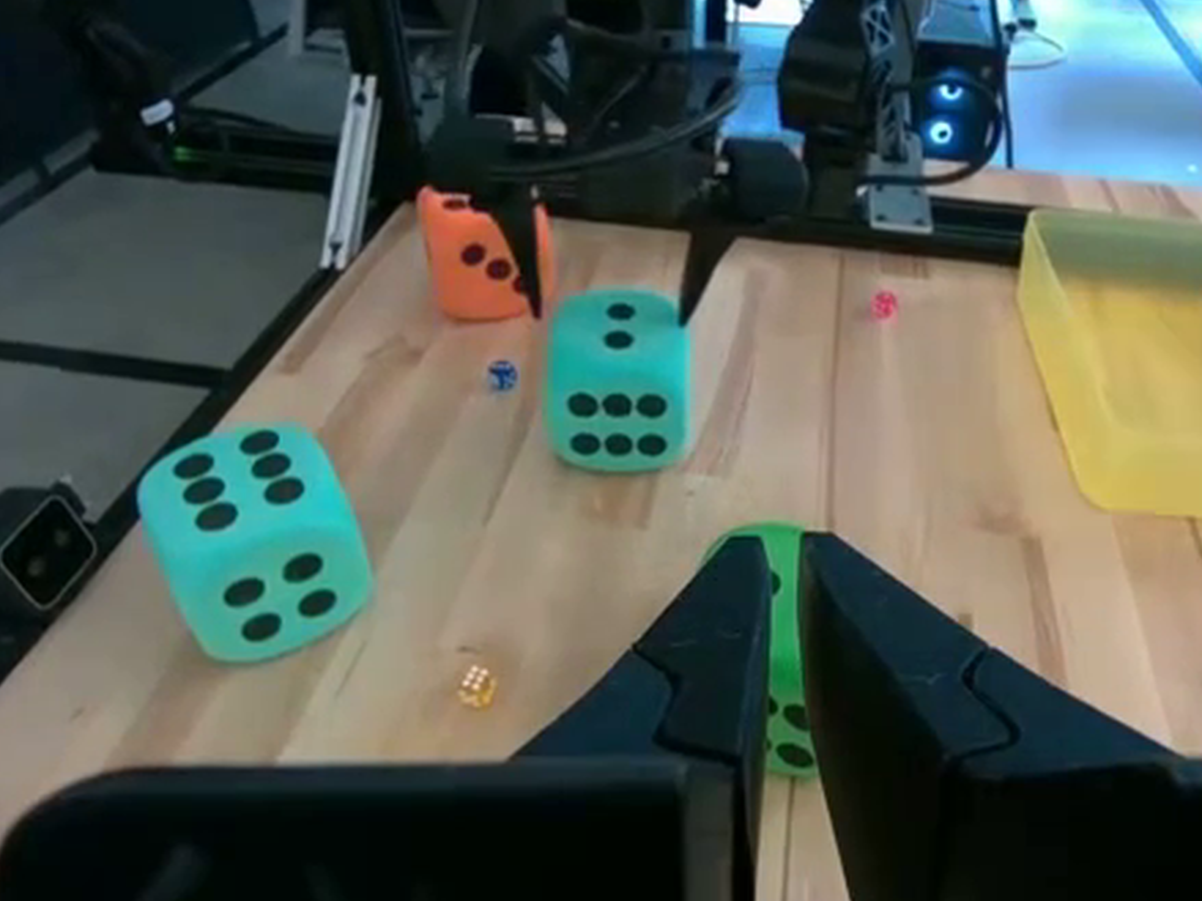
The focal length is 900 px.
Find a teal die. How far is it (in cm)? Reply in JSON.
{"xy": [253, 524], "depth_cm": 37.9}
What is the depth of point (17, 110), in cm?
239.1
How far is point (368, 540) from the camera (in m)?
0.477
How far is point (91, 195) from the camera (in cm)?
246.0
